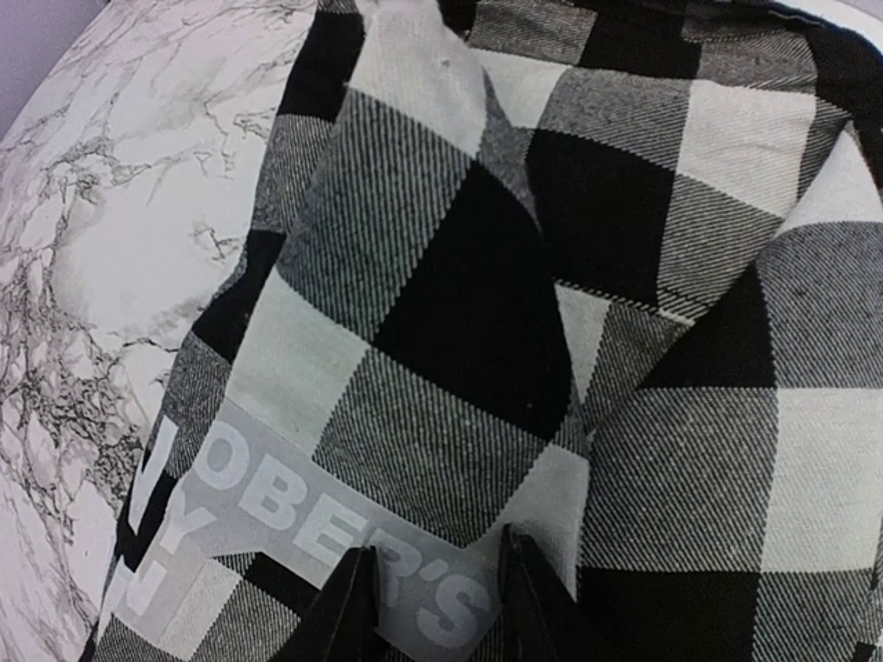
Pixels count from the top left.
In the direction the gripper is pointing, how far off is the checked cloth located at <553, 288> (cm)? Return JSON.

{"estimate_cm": 4.1}

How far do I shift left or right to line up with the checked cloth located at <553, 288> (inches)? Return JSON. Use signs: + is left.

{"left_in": -1.1}

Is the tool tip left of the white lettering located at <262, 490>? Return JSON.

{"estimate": false}

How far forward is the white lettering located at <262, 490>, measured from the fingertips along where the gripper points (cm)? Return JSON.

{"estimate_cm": 1.4}

